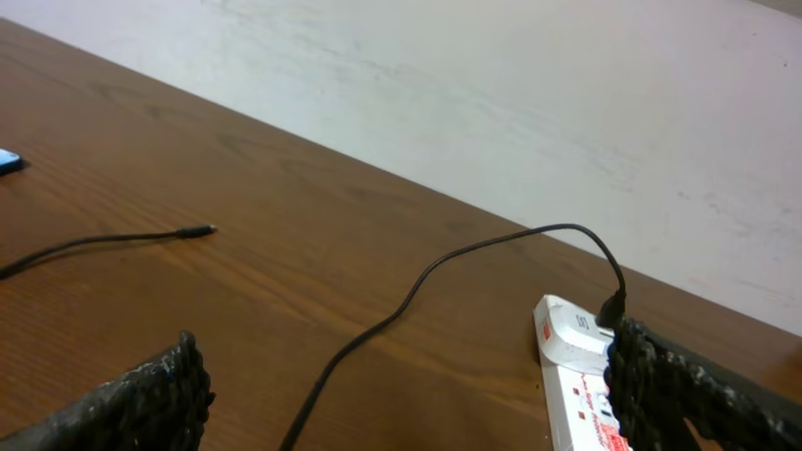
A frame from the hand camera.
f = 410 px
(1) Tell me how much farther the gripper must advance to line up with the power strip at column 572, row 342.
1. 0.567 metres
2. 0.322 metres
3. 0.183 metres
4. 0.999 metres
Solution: 3
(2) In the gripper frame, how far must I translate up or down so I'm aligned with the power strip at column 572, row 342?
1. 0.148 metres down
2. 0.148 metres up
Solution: 1
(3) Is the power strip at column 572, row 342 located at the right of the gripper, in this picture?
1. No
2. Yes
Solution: 2
